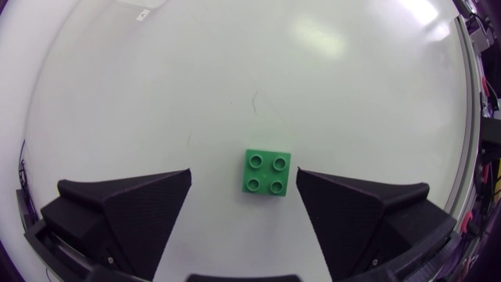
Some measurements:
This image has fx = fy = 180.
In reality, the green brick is 32 millimetres wide.
